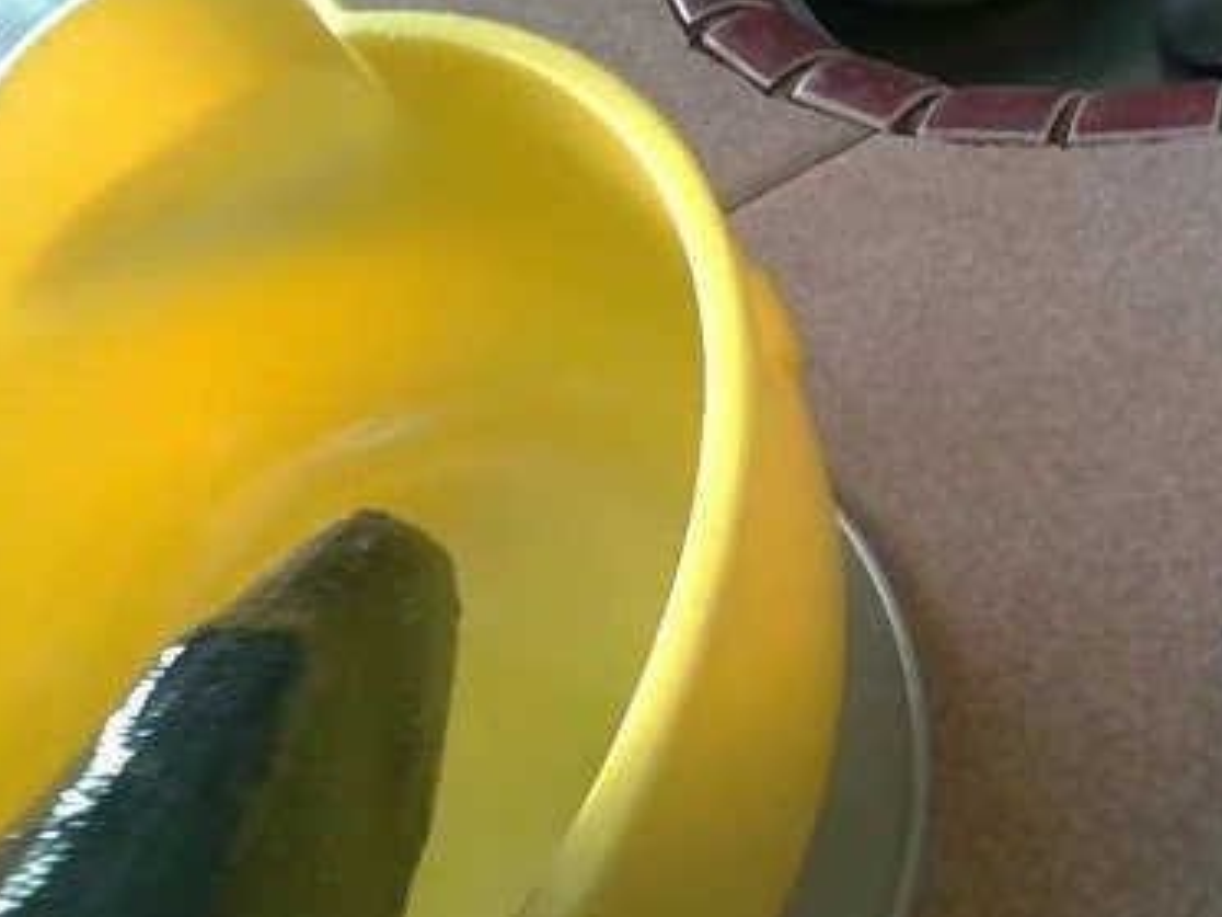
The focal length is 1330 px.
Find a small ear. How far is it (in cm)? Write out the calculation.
Position in the image: (195, 77)
Edge pixels: (70, 4), (156, 217)
Size in pixels = √((156 - 70)² + (217 - 4)²) = 230 px
True size ≈ 2.4 cm
Distance = focal length × true size / size in pixels = 1330 × 2.4 / 230 = 13.9 cm
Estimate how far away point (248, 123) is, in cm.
13.9
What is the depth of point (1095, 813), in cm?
12.1
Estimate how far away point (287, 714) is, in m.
0.068
